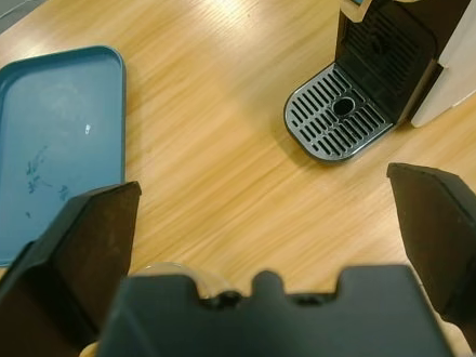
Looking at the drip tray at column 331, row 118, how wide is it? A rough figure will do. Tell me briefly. Looks like 0.07 metres.
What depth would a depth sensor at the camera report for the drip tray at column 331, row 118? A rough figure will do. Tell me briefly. The camera is 0.29 metres from the drip tray at column 331, row 118.
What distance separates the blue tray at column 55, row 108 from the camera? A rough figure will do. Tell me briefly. It's about 0.36 metres away.
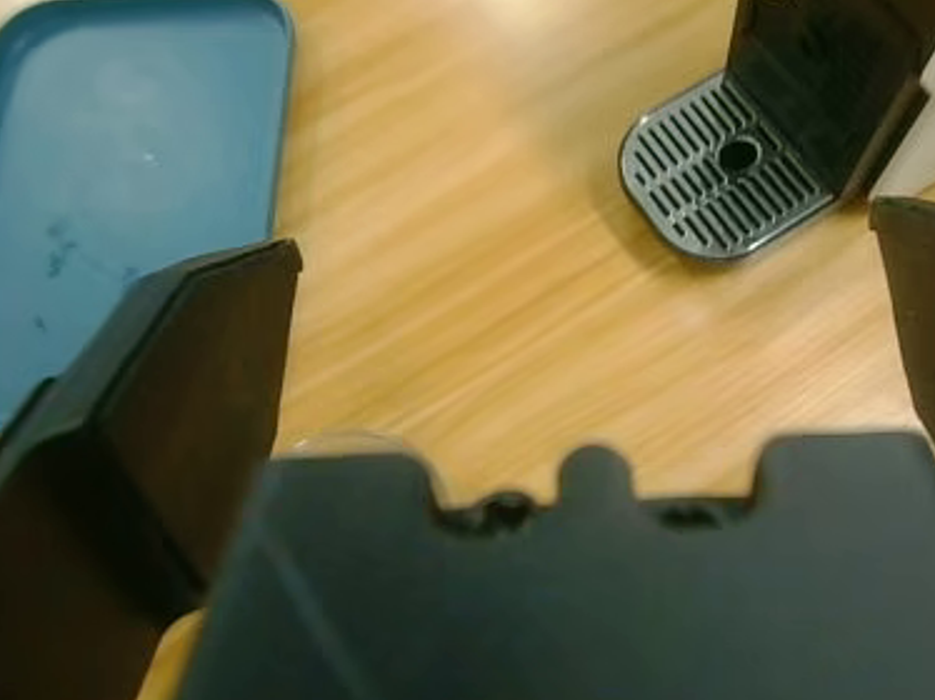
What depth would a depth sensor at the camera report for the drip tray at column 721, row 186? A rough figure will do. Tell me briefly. The camera is 0.33 metres from the drip tray at column 721, row 186.
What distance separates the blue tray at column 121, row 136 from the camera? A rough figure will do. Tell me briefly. It's about 0.39 metres away.
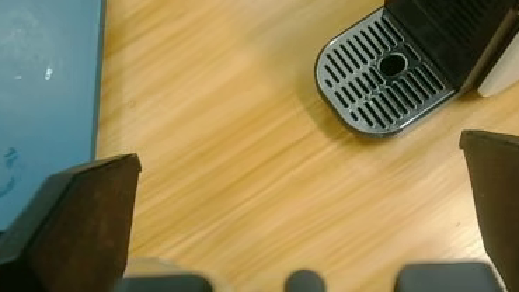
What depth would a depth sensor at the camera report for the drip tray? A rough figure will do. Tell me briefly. The camera is 0.29 metres from the drip tray.
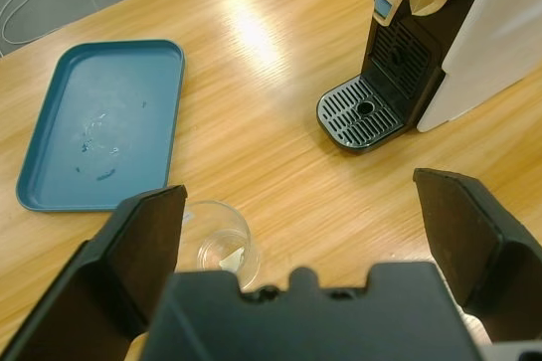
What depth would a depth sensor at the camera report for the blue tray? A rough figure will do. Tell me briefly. The camera is 0.36 metres from the blue tray.
